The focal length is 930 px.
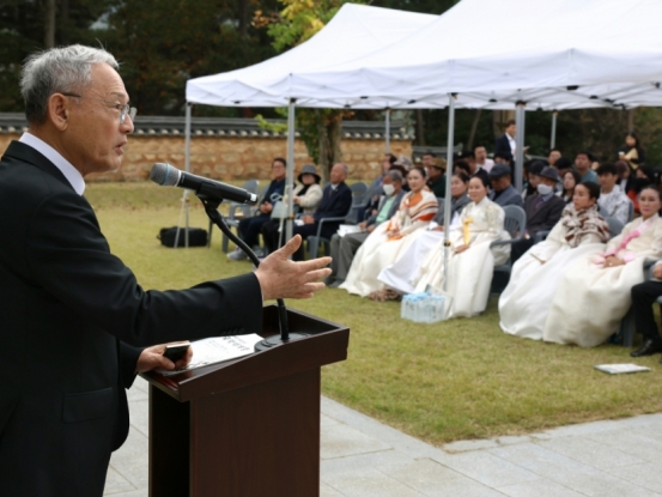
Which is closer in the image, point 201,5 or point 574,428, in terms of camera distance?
point 574,428

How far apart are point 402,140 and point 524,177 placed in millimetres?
11139

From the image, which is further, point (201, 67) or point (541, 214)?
point (201, 67)

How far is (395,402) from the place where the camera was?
560 centimetres

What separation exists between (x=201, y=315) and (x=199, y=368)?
0.83 feet

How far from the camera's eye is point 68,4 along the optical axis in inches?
1179

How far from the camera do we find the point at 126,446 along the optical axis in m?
4.67

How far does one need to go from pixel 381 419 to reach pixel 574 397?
133 cm

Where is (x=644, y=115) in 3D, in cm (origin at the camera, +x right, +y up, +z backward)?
(1089, 461, -3199)

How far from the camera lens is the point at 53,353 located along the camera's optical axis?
208 cm

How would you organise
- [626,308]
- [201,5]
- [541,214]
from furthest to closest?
[201,5]
[541,214]
[626,308]

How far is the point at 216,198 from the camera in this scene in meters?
2.33

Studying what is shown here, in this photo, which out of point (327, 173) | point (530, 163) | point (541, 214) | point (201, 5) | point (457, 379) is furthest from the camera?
point (201, 5)

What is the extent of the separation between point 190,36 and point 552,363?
26.6 meters

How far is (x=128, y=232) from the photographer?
51.1 ft

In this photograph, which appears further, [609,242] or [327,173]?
[327,173]

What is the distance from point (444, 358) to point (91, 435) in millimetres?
4957

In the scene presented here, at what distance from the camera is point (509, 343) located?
7569mm

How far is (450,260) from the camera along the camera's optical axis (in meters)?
9.04

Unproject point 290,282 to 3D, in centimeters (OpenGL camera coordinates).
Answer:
(-10, -8, -222)

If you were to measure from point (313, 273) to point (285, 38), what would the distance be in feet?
55.0

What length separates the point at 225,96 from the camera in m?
12.1

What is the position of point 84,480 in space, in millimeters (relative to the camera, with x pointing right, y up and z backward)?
(-575, -542, -2165)
